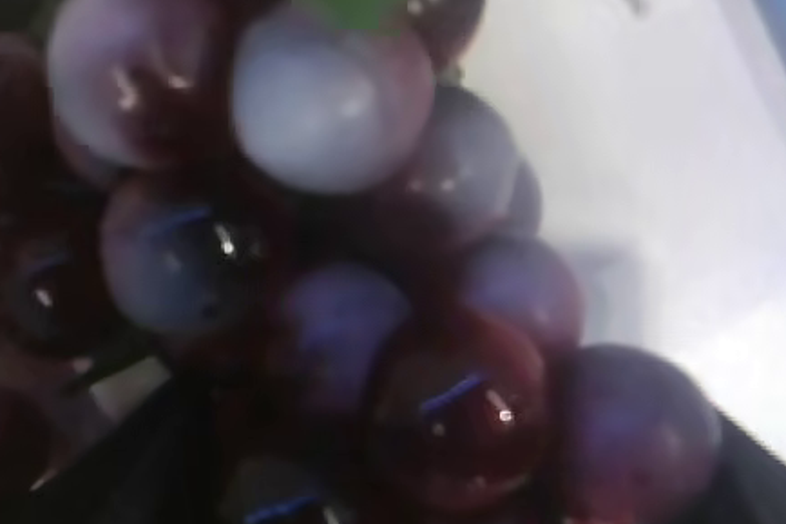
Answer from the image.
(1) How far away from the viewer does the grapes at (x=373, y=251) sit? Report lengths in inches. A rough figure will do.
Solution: Along the camera's viewing axis, the grapes at (x=373, y=251) is 4 in out.
